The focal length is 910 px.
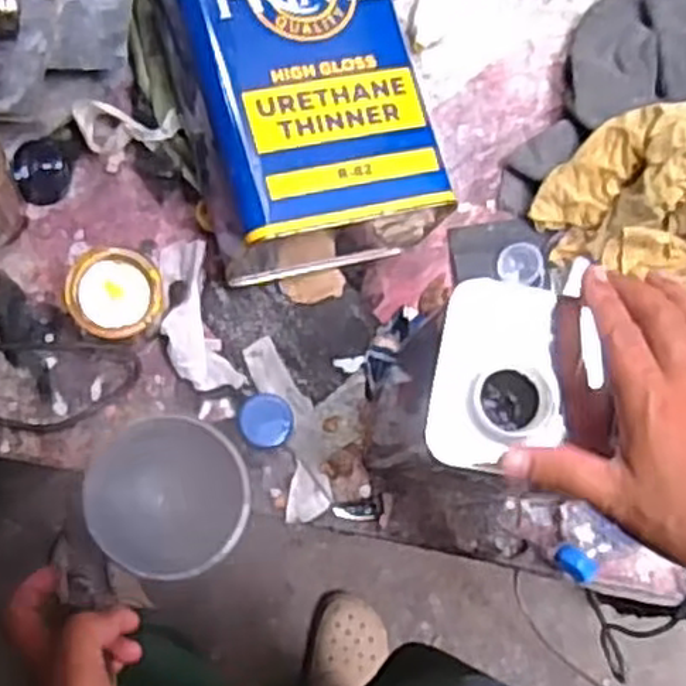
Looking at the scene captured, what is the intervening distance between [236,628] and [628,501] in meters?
0.961

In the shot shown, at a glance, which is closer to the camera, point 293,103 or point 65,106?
point 293,103

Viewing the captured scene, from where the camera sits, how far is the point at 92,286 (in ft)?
2.214

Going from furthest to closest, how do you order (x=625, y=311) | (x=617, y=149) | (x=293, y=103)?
(x=617, y=149)
(x=293, y=103)
(x=625, y=311)

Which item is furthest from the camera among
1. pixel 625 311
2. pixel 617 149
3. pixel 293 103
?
pixel 617 149

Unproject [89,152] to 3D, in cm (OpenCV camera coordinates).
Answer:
(-21.7, -16.0, 76.9)

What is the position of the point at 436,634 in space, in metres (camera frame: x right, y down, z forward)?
(0.142, 0.457, 1.398)

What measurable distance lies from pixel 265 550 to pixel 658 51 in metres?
0.846

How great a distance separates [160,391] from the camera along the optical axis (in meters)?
0.734

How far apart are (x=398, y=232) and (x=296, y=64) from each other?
14.3 centimetres

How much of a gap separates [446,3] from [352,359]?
1.061ft

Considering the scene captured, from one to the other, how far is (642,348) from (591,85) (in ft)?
1.315

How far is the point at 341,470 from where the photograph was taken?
73.4 centimetres

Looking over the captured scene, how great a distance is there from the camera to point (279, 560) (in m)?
1.342

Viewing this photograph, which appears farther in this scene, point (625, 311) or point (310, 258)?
point (310, 258)

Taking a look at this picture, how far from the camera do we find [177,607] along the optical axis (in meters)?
1.267

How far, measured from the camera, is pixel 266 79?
67.0cm

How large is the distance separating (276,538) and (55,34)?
816mm

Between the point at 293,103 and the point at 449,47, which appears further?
the point at 449,47

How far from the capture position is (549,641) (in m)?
1.402

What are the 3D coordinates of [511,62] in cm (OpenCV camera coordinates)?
(14.0, -23.7, 83.6)

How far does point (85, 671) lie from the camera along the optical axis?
0.426m

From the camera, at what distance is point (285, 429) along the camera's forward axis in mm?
730
